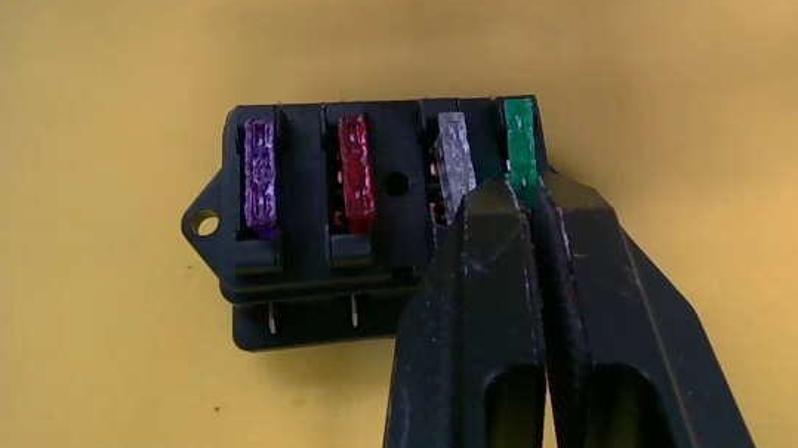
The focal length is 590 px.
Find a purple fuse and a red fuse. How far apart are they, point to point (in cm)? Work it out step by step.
Purple fuse: at (259, 132), depth ≈ 11.2 cm
Red fuse: at (351, 126), depth ≈ 11.6 cm
Offset in the image plane ≈ 1.7 cm
Depth offset = 11.6 − 11.2 = 0.4 cm
Straight-line distance = √(offset in the image plane² + depth offset²) = √(1.7² + 0.4²) = 1.7 cm
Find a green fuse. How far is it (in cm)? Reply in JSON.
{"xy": [520, 110], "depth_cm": 10.4}
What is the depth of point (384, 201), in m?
0.115
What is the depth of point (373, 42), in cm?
14.9
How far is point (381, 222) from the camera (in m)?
0.113
